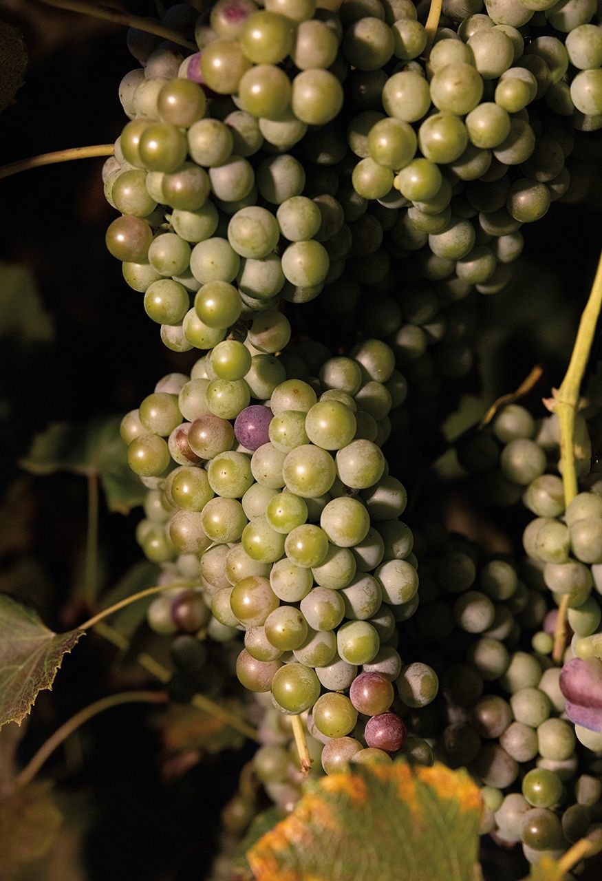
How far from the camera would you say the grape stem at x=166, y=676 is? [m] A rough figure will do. 0.39
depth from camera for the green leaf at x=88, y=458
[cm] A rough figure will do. 40
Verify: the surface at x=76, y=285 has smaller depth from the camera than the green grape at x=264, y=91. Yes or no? No
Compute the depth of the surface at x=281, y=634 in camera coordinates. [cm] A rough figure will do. 29
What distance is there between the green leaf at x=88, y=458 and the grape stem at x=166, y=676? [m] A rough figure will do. 0.08
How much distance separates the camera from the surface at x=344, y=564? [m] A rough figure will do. 0.29
